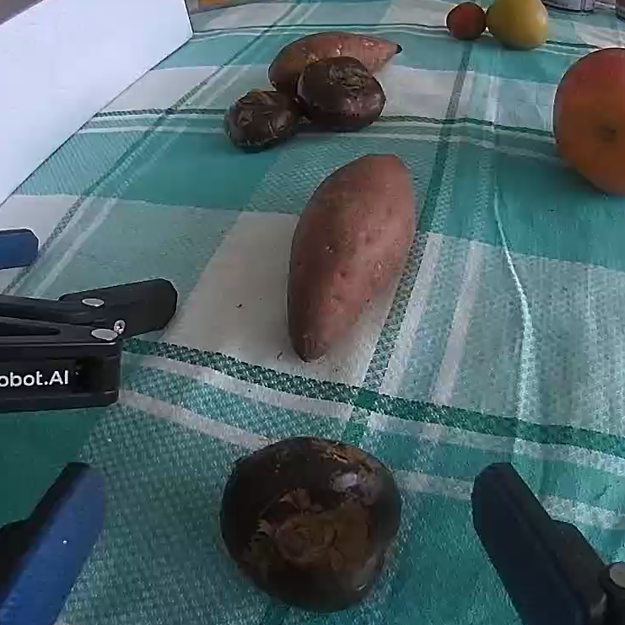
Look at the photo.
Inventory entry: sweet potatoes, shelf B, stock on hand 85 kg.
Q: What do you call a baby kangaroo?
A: A baby kangaroo is called a joey.
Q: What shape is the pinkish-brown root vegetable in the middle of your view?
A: It is elongated and tapers towards its ends.
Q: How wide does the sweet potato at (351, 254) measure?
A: 3.8 cm
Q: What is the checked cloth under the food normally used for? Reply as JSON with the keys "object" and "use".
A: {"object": "tablecloth", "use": "covering and protecting a table"}
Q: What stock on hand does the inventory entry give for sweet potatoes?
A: The entry gives 85 kg of sweet potatoes on hand.
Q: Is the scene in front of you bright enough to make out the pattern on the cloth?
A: Yes, the light is good enough to see the stripes and checks on the cloth clearly.
